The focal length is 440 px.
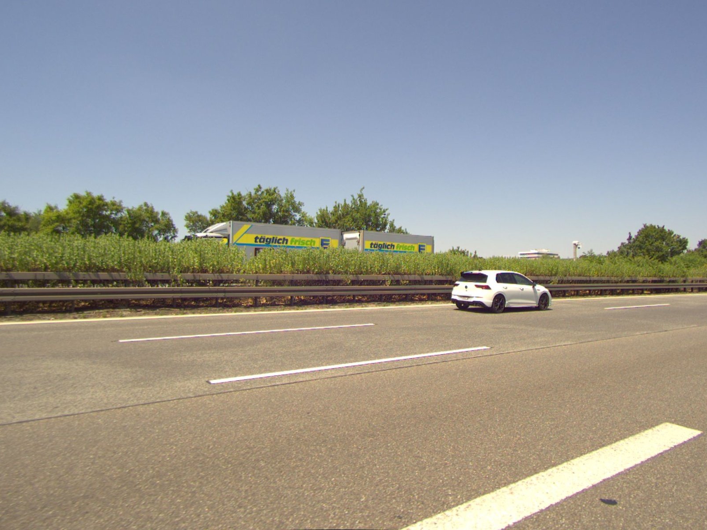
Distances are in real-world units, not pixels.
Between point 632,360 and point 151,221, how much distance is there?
3326cm

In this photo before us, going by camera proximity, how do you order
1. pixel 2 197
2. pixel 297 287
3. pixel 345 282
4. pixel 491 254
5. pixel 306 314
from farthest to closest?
1. pixel 2 197
2. pixel 491 254
3. pixel 345 282
4. pixel 297 287
5. pixel 306 314

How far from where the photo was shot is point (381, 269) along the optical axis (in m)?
17.8

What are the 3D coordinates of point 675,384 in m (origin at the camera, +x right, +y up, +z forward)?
(4.22, -1.51, 5.82)

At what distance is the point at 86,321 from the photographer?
995cm

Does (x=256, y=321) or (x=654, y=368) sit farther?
(x=256, y=321)

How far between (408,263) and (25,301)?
13248 mm

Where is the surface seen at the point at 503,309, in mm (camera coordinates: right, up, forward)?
(5145, -1470, 15131)

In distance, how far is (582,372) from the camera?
6.36m

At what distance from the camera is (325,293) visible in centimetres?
1693

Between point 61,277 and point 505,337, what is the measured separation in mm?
12196

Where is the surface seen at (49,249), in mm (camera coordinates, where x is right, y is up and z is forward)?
(-8064, 396, 11307)

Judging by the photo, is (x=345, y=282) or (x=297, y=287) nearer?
(x=297, y=287)

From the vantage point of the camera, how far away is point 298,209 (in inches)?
1666

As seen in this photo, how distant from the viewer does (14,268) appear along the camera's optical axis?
10.8 m

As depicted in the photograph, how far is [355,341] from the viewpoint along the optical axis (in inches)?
326

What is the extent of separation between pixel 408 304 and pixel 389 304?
2.41 feet

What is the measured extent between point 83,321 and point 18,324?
122 centimetres

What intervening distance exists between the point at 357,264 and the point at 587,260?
18.2 meters

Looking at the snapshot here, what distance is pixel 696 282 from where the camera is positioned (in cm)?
3500

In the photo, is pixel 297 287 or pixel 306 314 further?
pixel 297 287

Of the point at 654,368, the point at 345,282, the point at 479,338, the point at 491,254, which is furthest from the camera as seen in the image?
the point at 491,254

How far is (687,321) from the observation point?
42.4 ft
